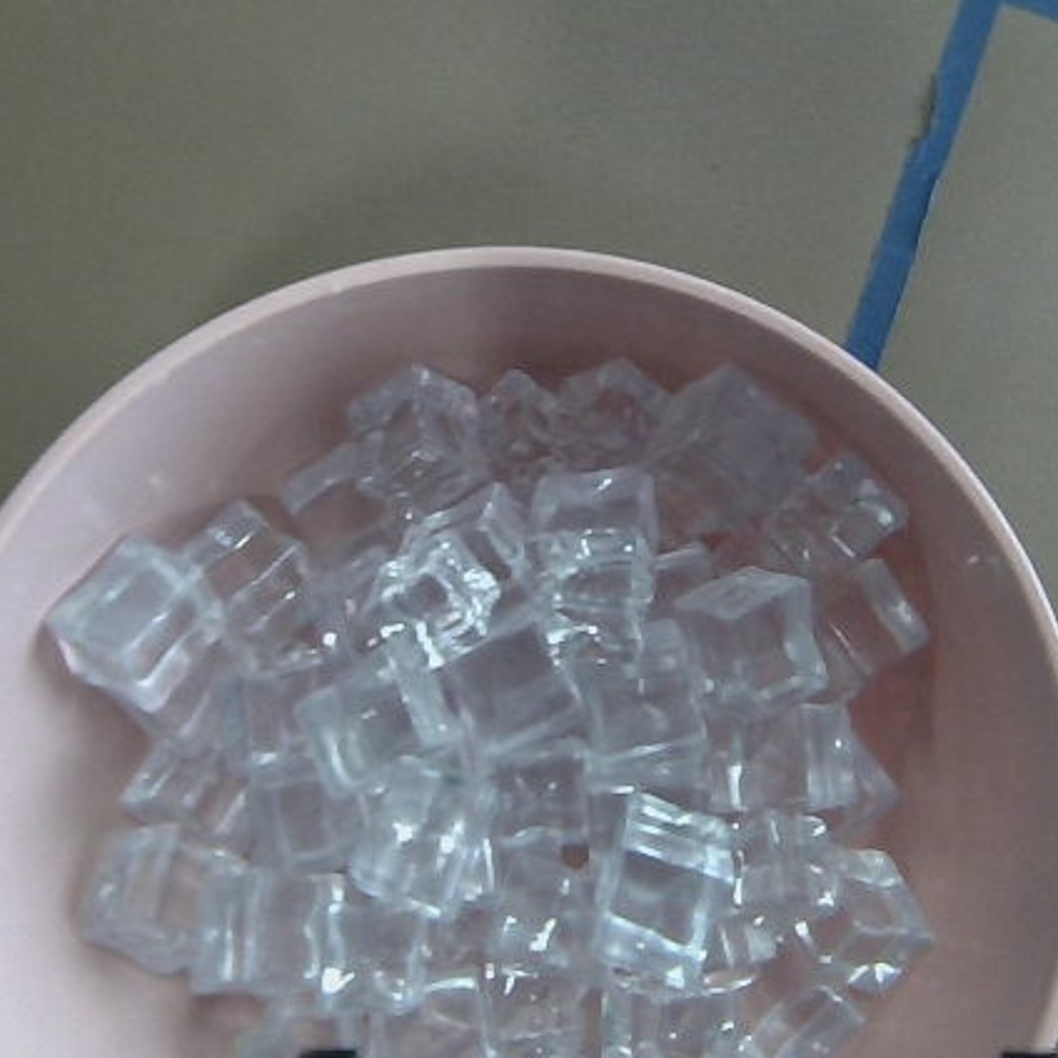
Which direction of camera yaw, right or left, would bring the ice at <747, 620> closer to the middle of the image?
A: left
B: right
B

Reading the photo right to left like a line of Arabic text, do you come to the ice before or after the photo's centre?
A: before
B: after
A

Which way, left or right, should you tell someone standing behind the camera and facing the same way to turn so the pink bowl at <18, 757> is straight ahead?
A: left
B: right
A

